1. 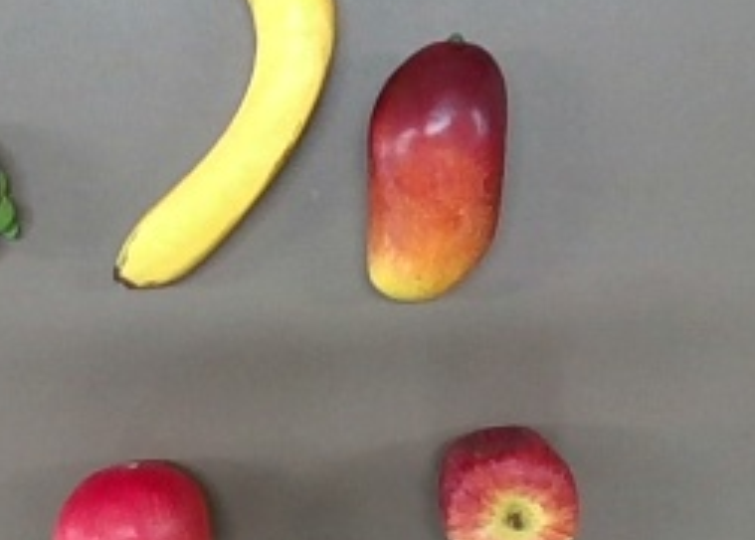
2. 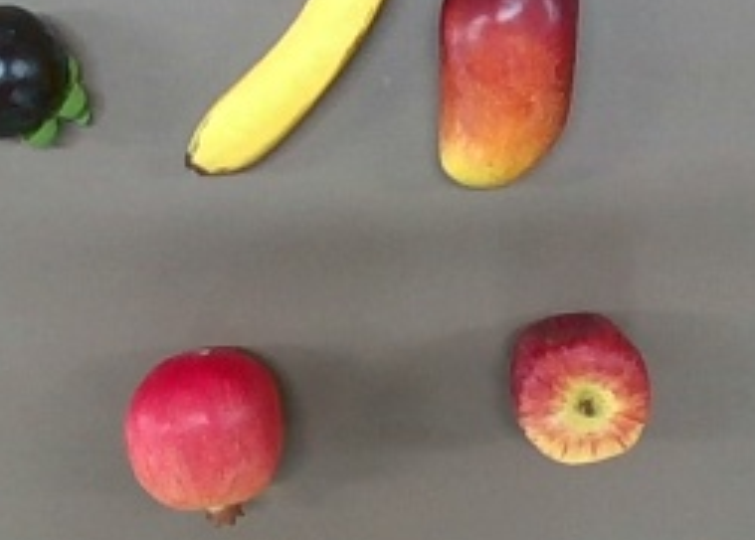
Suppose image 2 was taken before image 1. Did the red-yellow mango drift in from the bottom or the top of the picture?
The top

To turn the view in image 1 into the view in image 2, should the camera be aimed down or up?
Down

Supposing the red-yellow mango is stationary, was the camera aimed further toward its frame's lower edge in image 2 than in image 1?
Yes

